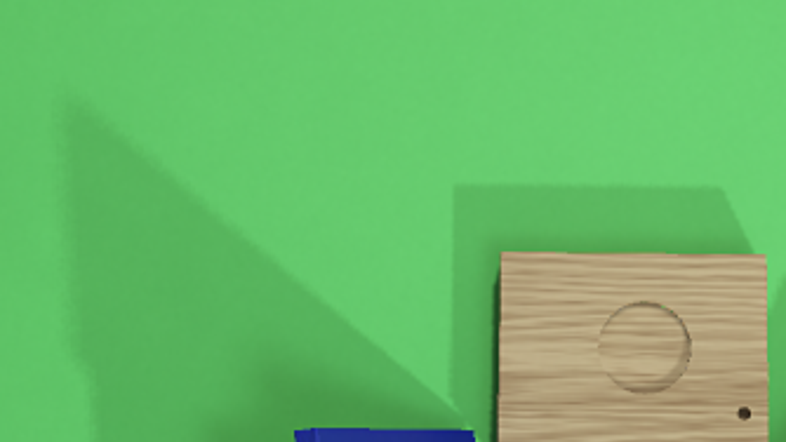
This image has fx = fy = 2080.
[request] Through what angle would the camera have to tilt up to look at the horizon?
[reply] 80°.
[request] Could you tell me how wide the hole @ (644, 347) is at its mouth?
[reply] 37 mm.
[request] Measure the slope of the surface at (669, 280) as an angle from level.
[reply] 0°.
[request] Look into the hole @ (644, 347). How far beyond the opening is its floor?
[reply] 4 mm.
